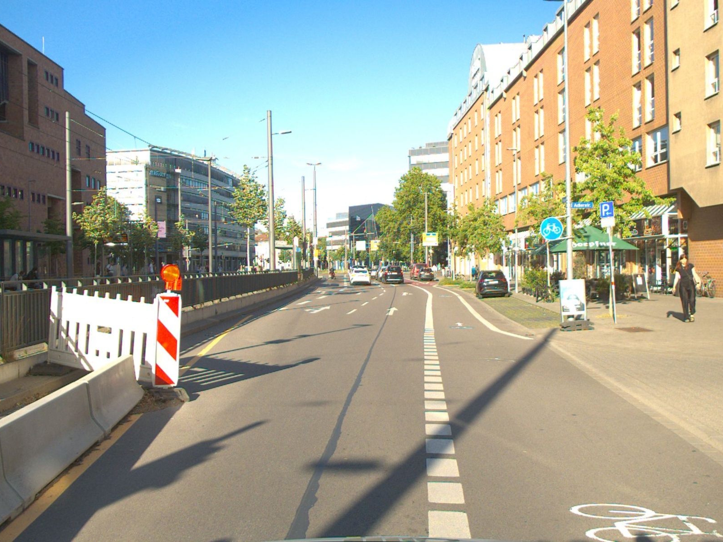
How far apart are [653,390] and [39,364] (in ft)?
26.8

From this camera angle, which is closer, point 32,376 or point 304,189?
point 32,376

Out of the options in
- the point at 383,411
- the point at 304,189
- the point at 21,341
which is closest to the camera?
the point at 383,411

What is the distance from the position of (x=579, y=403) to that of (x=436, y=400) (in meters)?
1.68

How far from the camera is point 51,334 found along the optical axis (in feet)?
31.8

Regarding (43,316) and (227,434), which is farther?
(43,316)

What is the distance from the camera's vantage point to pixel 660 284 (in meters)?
37.4

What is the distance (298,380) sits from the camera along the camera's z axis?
10360mm

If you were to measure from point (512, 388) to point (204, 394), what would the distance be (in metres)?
4.03

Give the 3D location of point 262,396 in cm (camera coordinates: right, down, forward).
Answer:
(-121, 147, 896)

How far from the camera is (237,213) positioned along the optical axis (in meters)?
35.0

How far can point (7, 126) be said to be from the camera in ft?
214

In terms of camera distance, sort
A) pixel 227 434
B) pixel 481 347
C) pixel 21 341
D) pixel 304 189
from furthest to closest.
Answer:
pixel 304 189 > pixel 481 347 > pixel 21 341 > pixel 227 434

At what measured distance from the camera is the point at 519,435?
6.93 meters

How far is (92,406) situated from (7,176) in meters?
62.5

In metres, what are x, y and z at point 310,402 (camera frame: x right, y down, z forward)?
(-0.61, 1.50, 8.75)

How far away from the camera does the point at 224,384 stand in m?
9.83

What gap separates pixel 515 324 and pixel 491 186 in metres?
56.2

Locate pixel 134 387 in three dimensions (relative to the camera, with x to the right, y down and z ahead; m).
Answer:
(-2.58, 1.26, 8.30)

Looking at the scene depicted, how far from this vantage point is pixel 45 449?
5.31 m

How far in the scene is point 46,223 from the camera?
69.9 metres

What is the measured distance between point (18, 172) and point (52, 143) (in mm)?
8611

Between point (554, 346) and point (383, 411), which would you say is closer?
point (383, 411)
